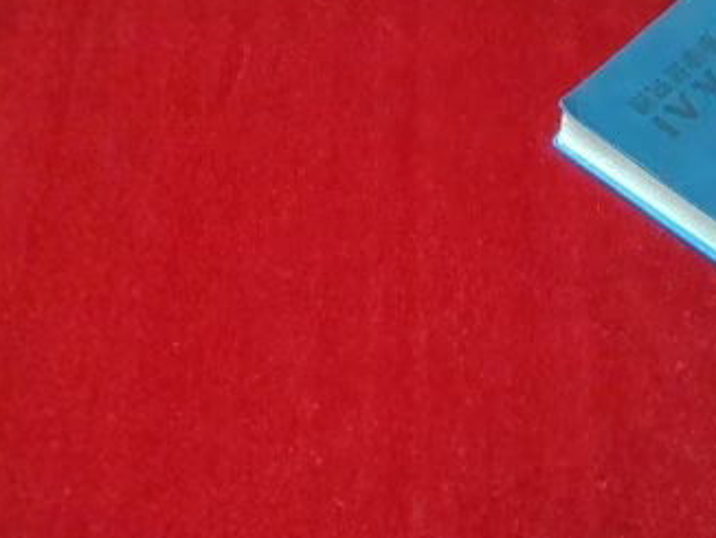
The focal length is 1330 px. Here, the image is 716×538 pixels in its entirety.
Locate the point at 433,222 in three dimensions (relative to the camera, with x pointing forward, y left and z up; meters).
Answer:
(0.406, -0.023, 0.014)

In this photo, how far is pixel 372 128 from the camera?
0.425 meters

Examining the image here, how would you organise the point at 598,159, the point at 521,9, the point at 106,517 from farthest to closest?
the point at 521,9
the point at 598,159
the point at 106,517

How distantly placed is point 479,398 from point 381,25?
0.463 feet

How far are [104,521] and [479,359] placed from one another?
114 millimetres

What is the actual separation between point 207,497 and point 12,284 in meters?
0.092

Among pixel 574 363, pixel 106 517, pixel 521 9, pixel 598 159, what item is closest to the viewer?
pixel 106 517

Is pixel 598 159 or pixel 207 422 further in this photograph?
pixel 598 159

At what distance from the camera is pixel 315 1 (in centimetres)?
45.3

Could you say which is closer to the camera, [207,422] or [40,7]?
[207,422]

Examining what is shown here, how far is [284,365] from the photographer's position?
1.247 ft

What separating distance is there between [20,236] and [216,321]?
0.068 meters

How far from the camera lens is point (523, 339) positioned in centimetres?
38.4

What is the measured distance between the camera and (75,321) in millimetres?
388

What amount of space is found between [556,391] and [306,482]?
7.5 centimetres

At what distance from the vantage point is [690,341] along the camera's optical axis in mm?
384

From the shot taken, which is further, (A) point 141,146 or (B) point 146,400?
(A) point 141,146

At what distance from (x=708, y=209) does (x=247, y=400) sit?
14.3cm

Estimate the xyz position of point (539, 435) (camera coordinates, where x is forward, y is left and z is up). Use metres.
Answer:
(0.368, -0.050, -0.046)

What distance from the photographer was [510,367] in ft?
1.245

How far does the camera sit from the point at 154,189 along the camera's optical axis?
0.413 meters

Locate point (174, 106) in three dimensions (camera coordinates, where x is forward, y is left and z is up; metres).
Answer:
(0.430, 0.059, 0.052)

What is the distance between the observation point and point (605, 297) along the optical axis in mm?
391
